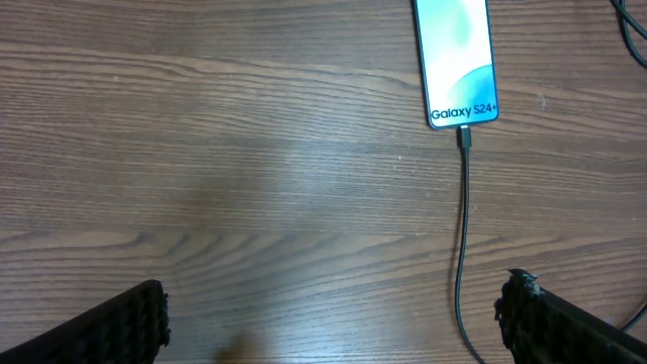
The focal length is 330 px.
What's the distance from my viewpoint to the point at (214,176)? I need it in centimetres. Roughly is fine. The point at (214,176) appears at a camera distance of 31 centimetres.
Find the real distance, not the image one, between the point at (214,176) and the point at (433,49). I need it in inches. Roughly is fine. The direct distance between the point at (214,176) and the point at (433,49) works out to 10 inches.
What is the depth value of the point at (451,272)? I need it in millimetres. Along the camera's viewing axis, the point at (451,272) is 344 millimetres out.
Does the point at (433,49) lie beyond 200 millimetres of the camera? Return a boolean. true
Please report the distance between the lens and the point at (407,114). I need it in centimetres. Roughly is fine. In this image, the depth of the point at (407,114) is roughly 33 centimetres.
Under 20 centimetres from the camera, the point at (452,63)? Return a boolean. false
